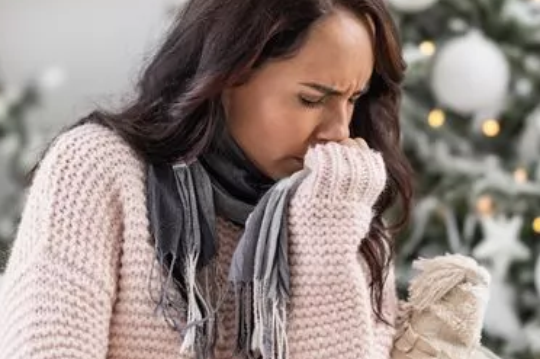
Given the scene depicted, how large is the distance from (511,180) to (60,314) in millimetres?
1634

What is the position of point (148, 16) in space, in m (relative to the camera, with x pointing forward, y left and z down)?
(4.24, 0.34, -0.46)

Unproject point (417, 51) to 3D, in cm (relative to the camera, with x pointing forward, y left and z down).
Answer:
(313, -31, -27)

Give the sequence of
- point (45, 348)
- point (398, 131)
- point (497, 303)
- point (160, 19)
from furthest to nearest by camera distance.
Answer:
1. point (160, 19)
2. point (497, 303)
3. point (398, 131)
4. point (45, 348)

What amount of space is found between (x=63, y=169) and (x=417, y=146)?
1549 millimetres

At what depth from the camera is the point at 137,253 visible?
1751 millimetres

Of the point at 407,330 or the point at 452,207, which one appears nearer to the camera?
the point at 407,330

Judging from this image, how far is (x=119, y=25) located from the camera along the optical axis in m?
4.24

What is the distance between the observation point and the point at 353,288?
1762 mm

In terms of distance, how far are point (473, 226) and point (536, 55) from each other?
40 centimetres

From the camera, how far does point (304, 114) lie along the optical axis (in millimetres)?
1797

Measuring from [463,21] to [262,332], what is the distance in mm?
1645

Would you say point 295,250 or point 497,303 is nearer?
point 295,250

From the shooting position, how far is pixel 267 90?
5.88 feet

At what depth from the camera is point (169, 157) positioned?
1835 mm

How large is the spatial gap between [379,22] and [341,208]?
0.82 feet

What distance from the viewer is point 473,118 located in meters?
3.25

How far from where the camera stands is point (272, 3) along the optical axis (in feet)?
5.81

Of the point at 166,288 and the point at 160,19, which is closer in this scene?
the point at 166,288

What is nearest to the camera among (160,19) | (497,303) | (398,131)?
(398,131)

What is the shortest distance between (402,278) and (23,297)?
159 cm

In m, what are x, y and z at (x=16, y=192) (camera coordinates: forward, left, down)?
(4.18, 0.71, 0.04)

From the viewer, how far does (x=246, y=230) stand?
5.84 feet
